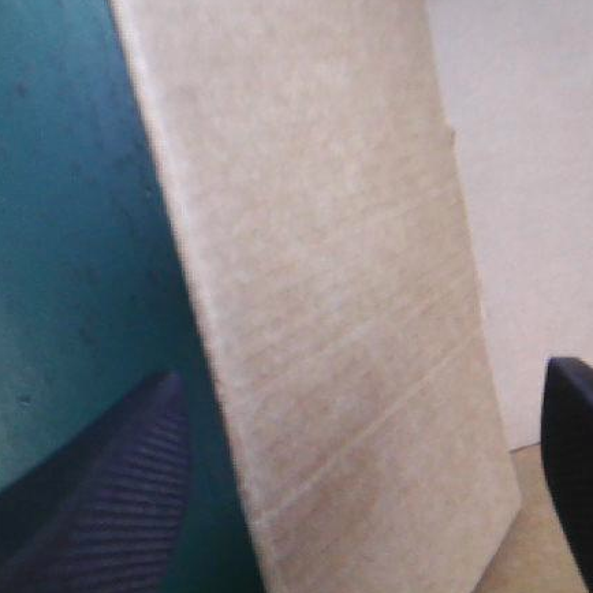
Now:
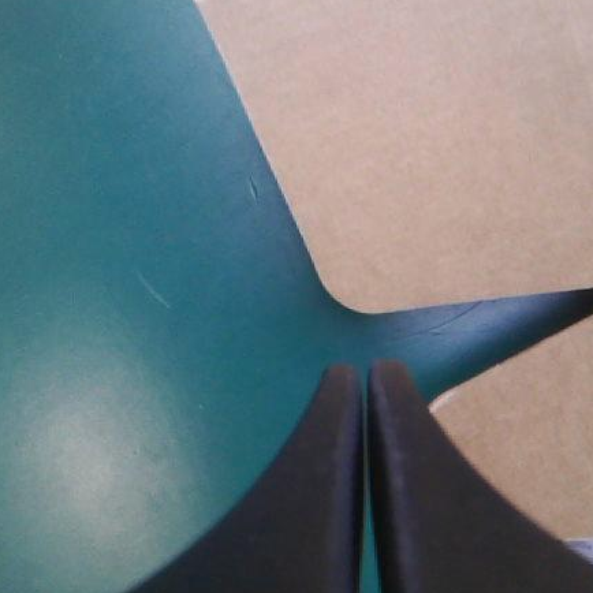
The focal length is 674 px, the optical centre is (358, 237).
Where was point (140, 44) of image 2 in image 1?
out of view
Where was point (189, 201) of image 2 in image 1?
out of view
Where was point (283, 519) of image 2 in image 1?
on the gripper
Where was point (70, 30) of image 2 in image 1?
out of view
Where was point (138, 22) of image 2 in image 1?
out of view
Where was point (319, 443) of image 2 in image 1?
on the gripper
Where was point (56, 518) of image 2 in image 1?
out of view
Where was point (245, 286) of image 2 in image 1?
out of view
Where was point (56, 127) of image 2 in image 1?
out of view
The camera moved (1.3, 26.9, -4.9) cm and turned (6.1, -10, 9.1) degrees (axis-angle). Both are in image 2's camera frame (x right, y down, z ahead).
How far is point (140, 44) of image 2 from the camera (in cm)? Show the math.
Same point in image 1: out of view, so can't triangulate
Estimated depth: about 26.2 cm
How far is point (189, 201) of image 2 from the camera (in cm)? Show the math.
Same point in image 1: out of view, so can't triangulate
Estimated depth: about 25.8 cm
